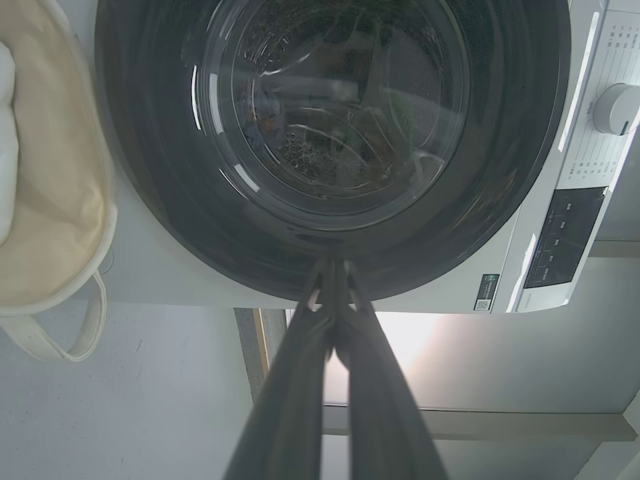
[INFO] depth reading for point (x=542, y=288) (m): 0.431
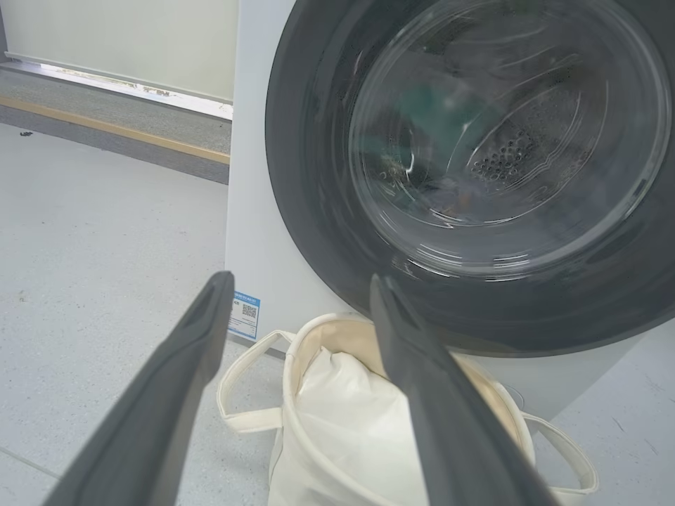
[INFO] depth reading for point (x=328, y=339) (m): 0.555
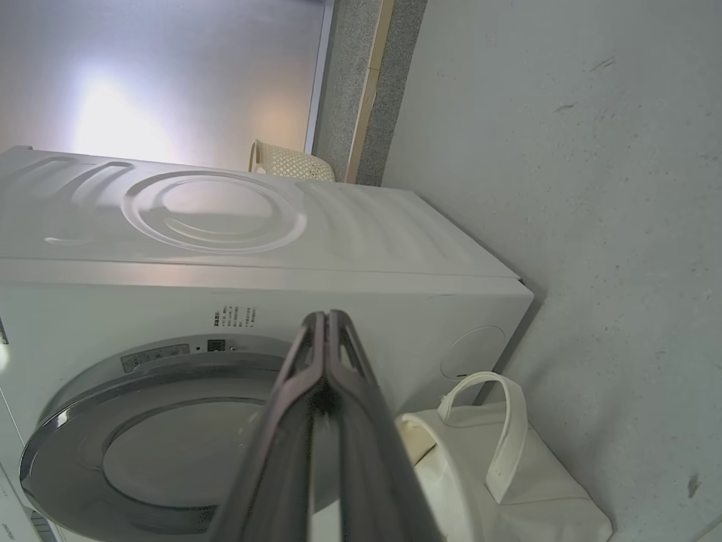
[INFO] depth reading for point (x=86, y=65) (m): 0.935
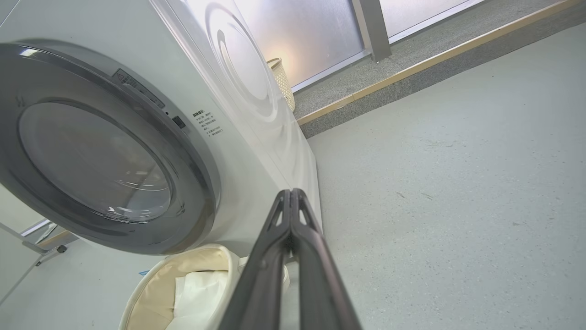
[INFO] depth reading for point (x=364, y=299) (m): 0.501
